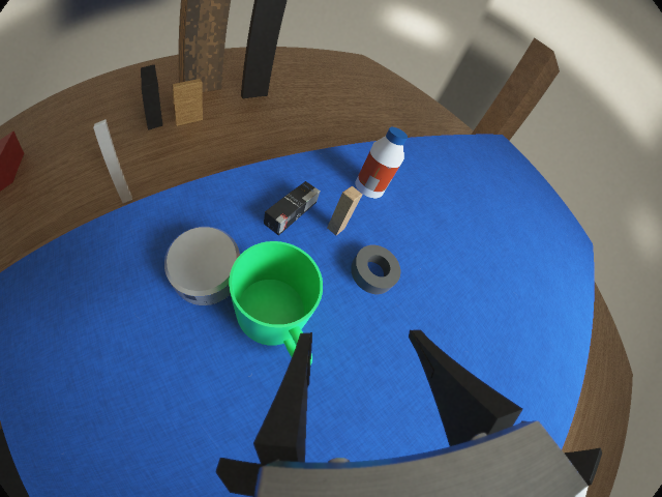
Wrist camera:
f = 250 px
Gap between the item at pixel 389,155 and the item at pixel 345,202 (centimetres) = 8.6
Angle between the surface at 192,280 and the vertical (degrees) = 90
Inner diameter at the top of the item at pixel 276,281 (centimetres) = 7.4
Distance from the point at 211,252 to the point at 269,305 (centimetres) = 8.5
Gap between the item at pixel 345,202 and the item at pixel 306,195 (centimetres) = 3.8
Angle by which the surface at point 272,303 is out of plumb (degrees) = 90
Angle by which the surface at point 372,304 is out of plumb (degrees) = 90
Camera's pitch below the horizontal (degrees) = 53
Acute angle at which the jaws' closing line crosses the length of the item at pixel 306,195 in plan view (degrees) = 55
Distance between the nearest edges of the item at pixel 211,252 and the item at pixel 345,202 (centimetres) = 12.9
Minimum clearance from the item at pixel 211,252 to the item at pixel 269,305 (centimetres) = 0.8
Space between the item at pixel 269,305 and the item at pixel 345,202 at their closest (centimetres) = 9.9
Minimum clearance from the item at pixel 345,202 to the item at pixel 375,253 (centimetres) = 4.0
